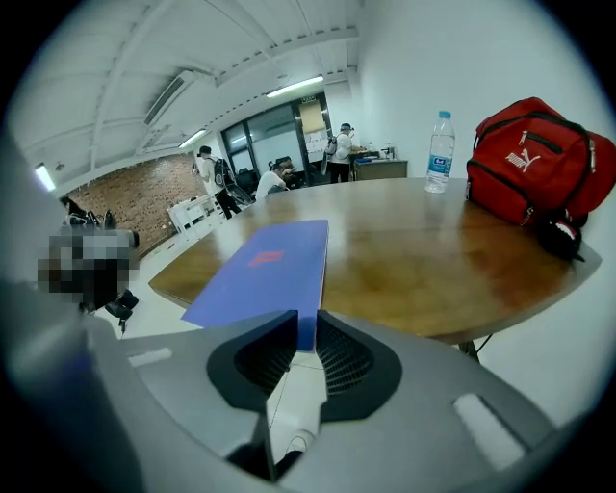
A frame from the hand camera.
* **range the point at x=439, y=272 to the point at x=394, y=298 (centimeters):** 7
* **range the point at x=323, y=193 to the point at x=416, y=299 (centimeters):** 43
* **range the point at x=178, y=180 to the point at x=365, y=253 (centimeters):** 579
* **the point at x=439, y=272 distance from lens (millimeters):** 127
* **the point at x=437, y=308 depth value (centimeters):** 10
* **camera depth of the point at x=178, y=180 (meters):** 3.55
